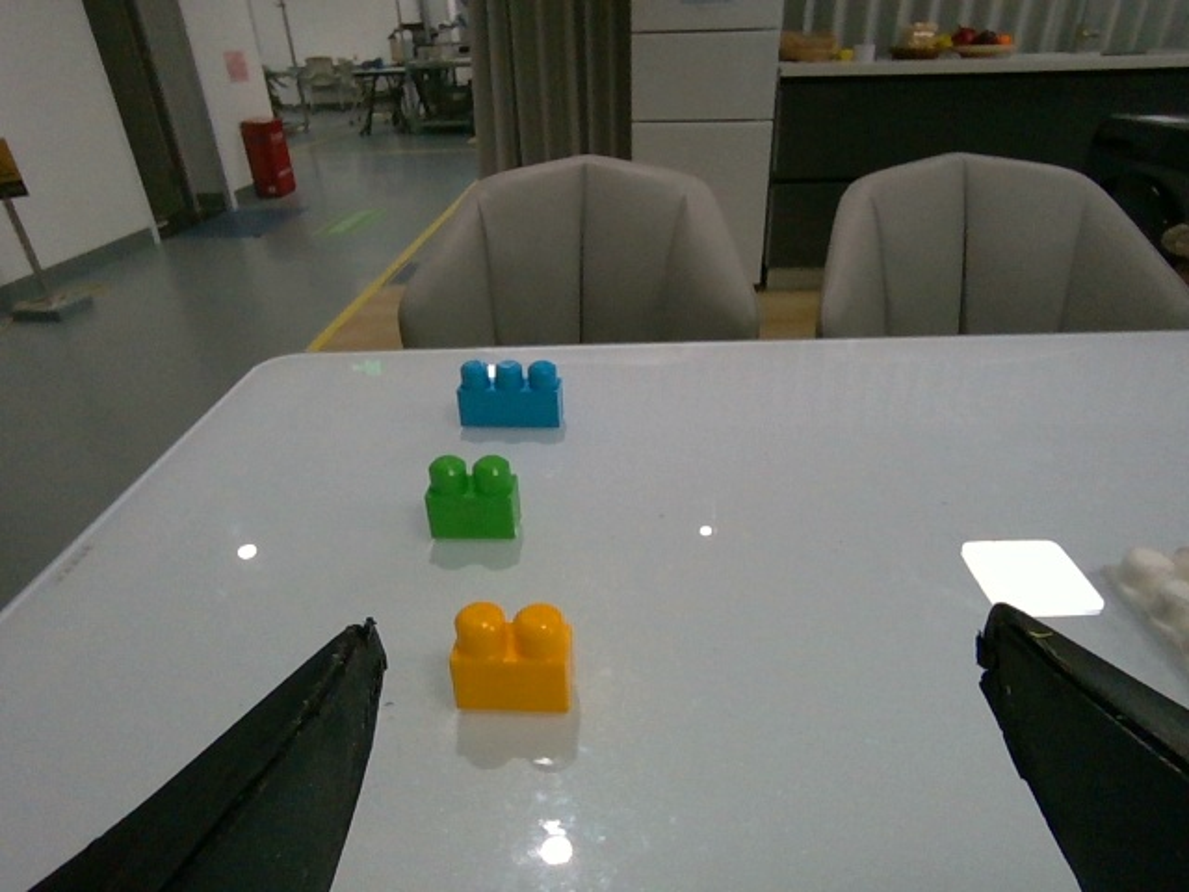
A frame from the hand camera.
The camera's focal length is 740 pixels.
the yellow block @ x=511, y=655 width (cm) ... 6.5
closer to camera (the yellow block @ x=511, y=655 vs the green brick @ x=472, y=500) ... yellow block
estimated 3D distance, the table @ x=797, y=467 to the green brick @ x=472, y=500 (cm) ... 28.3
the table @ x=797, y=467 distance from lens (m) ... 0.638
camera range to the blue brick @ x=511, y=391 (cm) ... 68.5
